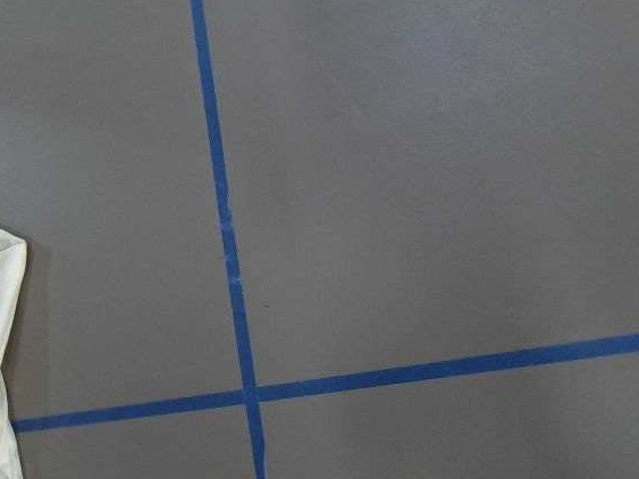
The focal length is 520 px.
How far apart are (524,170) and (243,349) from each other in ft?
0.704

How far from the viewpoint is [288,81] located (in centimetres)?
36.4

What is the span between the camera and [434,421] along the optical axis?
1.037 ft

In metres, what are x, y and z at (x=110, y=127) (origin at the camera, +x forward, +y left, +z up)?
(0.407, 0.160, 0.086)

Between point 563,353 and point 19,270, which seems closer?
point 563,353

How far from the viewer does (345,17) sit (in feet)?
1.164

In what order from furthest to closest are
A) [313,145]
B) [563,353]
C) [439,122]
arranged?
[313,145]
[439,122]
[563,353]

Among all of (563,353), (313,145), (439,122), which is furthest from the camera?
(313,145)

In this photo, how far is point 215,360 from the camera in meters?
0.364

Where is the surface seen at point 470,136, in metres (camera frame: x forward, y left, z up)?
(0.323, -0.094, 0.064)

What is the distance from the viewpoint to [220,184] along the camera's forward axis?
373 millimetres

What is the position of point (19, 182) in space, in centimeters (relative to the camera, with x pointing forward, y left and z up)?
(43.0, 24.2, 4.6)

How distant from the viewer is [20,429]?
407mm

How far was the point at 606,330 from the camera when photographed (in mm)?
291

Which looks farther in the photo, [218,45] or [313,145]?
[218,45]

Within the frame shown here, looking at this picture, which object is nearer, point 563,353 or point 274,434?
point 563,353

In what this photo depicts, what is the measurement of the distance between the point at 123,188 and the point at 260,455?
0.217 meters

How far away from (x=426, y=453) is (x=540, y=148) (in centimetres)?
19.6

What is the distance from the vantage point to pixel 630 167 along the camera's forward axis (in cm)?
29.4

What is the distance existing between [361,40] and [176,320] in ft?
0.760

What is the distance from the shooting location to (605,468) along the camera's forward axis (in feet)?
0.939

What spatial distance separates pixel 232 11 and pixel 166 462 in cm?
32.4

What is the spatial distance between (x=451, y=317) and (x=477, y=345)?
0.88 inches
